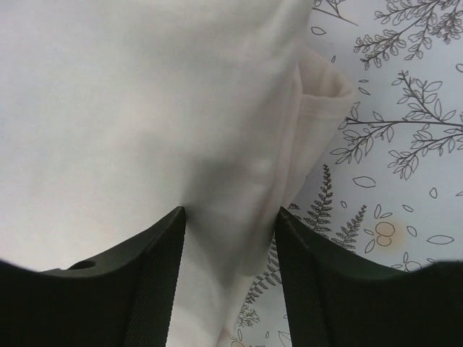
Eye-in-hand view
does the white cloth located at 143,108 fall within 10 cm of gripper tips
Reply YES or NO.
YES
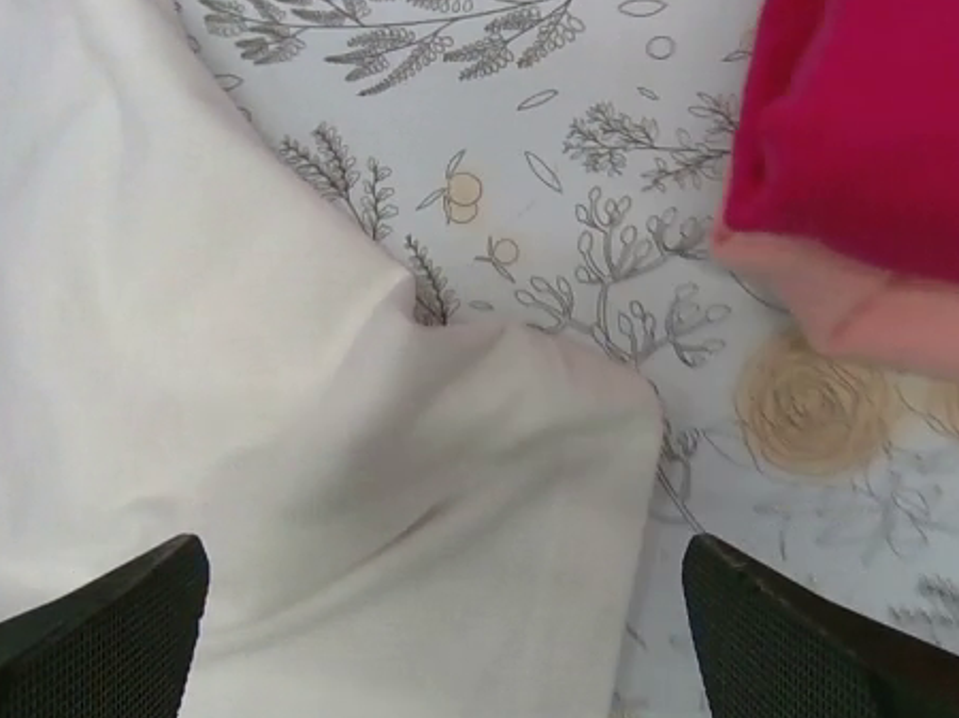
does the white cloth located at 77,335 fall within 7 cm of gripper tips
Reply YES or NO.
NO
